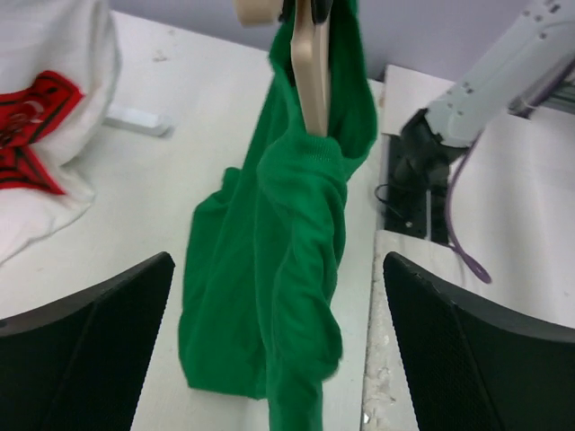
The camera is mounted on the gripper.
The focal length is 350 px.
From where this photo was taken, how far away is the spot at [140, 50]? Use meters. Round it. 0.66
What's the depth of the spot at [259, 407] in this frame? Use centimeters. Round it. 42
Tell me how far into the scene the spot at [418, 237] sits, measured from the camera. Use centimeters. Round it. 56
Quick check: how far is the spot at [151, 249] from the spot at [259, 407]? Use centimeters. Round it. 25
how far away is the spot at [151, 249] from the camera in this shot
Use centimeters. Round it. 49
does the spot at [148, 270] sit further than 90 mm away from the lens Yes
